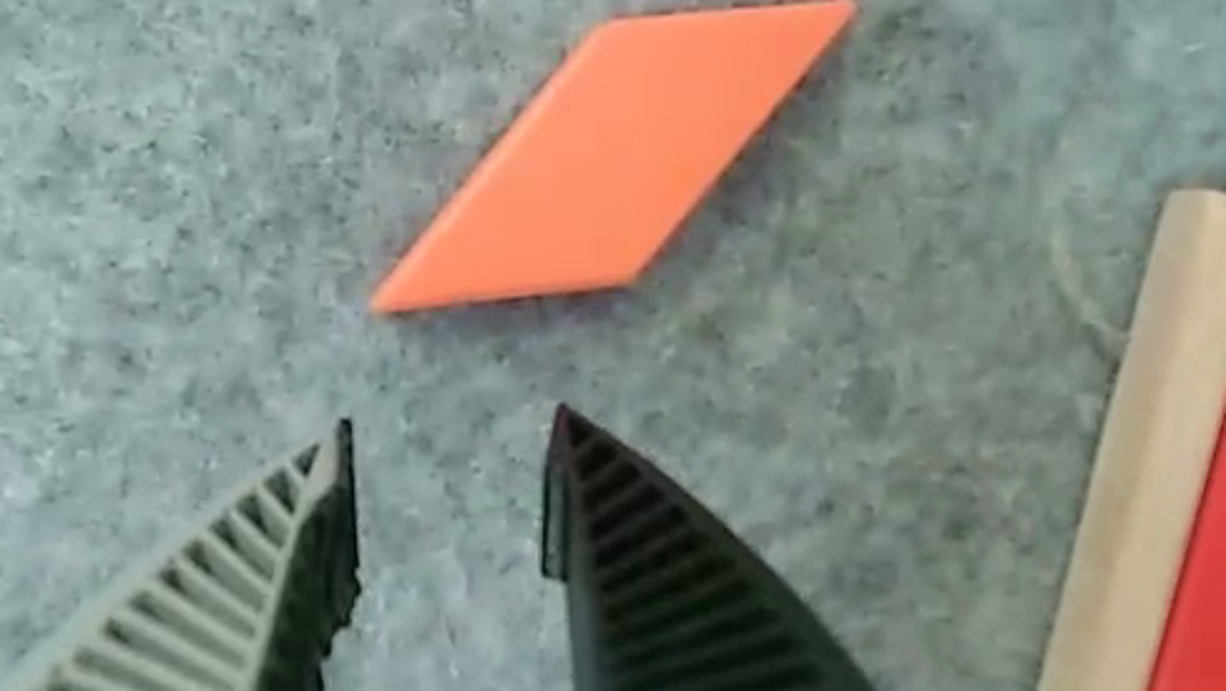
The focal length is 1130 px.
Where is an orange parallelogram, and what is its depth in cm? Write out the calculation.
Location: (616, 149)
Edges: (538, 93), (687, 217)
Size in pixels = sqrt((687 - 538)**2 + (217 - 93)**2) = 194 px
Real size ~ 2.6 cm
Depth = focal length * real size / size in pixels = 1130 * 2.6 / 194 = 15.1 cm
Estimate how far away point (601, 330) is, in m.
0.16
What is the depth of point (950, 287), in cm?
16.3
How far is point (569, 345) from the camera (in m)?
0.16
